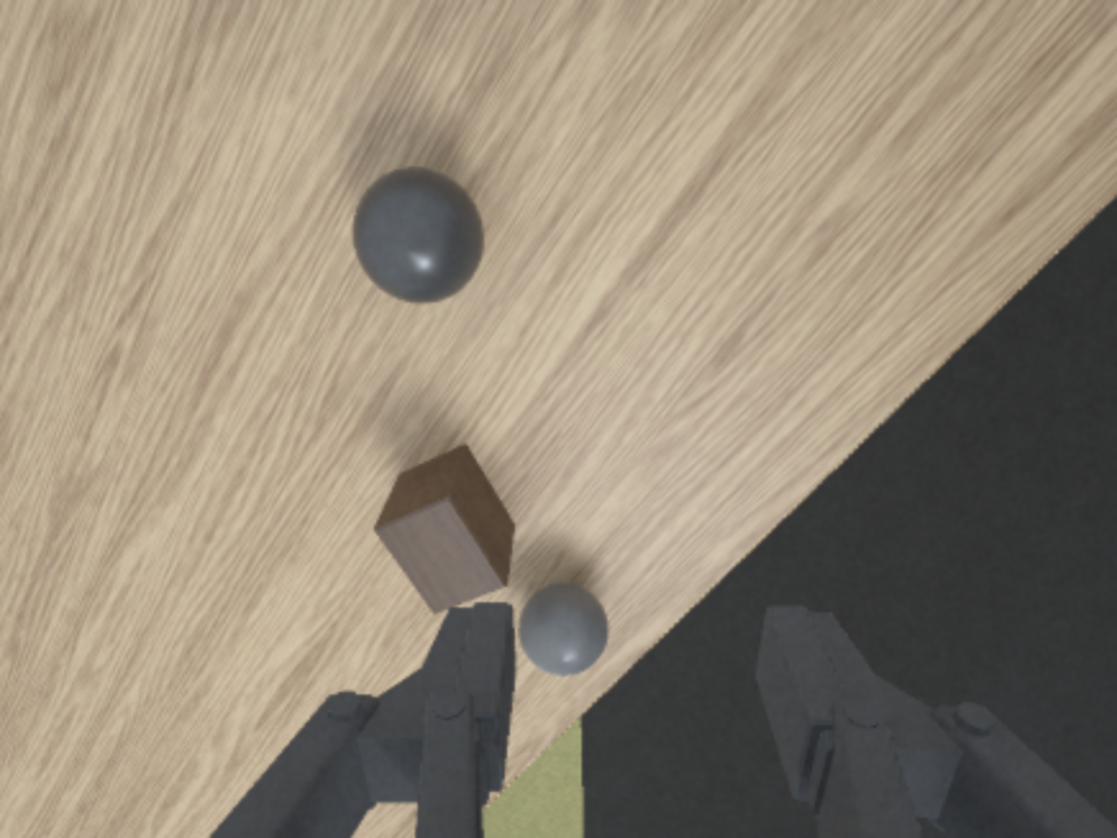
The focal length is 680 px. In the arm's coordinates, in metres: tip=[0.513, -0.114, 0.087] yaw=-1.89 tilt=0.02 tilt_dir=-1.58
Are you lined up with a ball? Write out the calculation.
Ball: at (418, 234)
Where the gripper would land: (599, 356)
Offset right in the image ≈ -0.056 m
Offset up in the image ≈ 0.052 m
Image right, in the arm's axes = (cos(yaw), sin(yaw)) = (cos(-1.89), sin(-1.89)) = (-0.314, -0.949)
Image up, in the arm's axes = (-sin(yaw), cos(yaw)) = (0.949, -0.314)
Move = offset right * image right + offset up * image up = -0.056 * (-0.314, -0.949) + 0.052 * (0.949, -0.314) = (0.067, 0.037) m
Target = tip + move = (0.513, -0.114) + (0.067, 0.037) = (0.580, -0.077) m
Length of the move = sqrt(0.067^2 + 0.037^2) = 0.077 m
Lined up (within 0.02 m)? 0.077 >= 0.02, so no
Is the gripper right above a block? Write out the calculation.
Block: at (449, 529)
Where the gripper would land: (599, 356)
Offset right in the image ≈ -0.056 m
Offset up in the image ≈ -0.050 m
Image right, in the arm's axes = (cos(yaw), sin(yaw)) = (cos(-1.89), sin(-1.89)) = (-0.314, -0.949)
Image up, in the arm's axes = (-sin(yaw), cos(yaw)) = (0.949, -0.314)
Move = offset right * image right + offset up * image up = -0.056 * (-0.314, -0.949) + (-0.050) * (0.949, -0.314) = (-0.030, 0.069) m
Target = tip + move = (0.513, -0.114) + (-0.030, 0.069) = (0.483, -0.045) m
Length of the move = sqrt((-0.030)^2 + 0.069^2) = 0.075 m
Lined up (within 0.02 m)? 0.075 >= 0.02, so no
